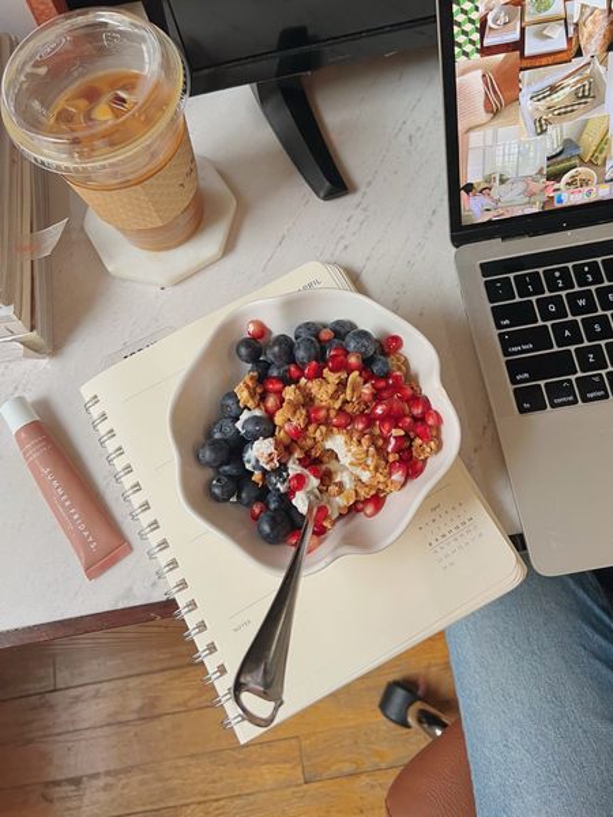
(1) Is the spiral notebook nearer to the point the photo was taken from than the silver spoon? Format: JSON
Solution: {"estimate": false}
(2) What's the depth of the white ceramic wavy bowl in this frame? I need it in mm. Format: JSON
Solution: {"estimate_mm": 774}
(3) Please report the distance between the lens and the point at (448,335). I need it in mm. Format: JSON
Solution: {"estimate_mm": 825}
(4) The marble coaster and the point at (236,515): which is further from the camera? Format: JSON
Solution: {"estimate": "marble coaster"}
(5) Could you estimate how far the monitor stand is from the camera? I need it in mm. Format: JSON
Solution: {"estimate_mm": 877}
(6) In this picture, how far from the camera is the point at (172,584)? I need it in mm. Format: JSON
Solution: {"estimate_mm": 772}
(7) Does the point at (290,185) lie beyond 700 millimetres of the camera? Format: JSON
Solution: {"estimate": true}
